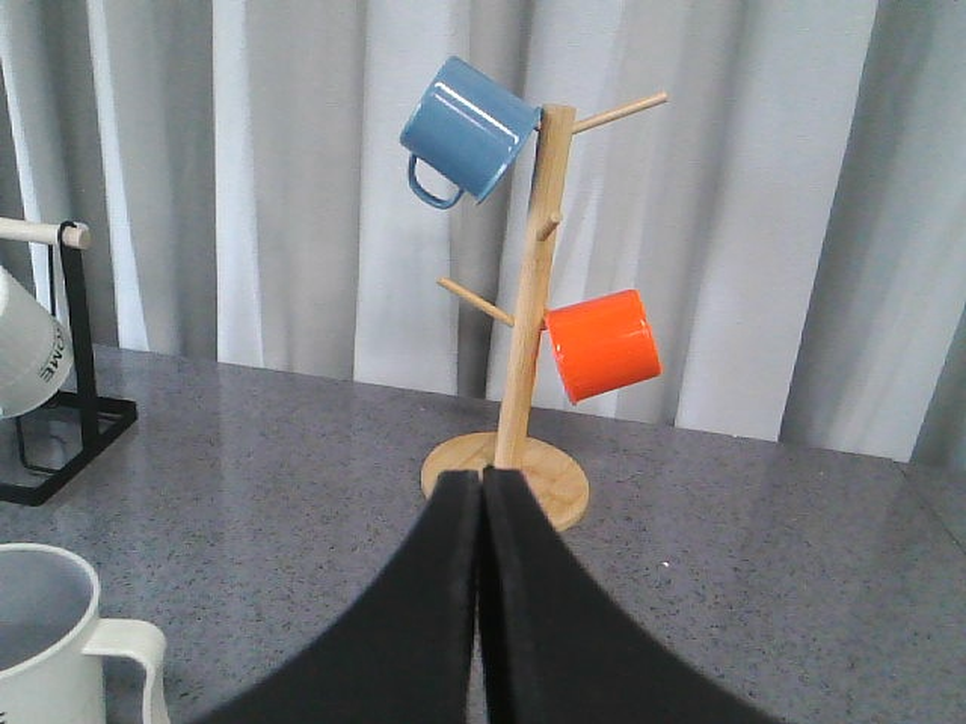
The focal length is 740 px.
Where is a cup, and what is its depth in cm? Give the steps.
Location: (468, 127)
Endpoints: (414, 110), (505, 170)
Span in pixels = √((505 − 414)² + (170 − 110)²) = 109 px
Actual span ≈ 6.8 cm
Depth = focal length × actual span ÷ span in pixels = 740 × 6.8 ÷ 109 = 46.2 cm
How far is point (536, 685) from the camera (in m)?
0.061
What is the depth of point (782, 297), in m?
0.637
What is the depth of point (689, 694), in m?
0.060
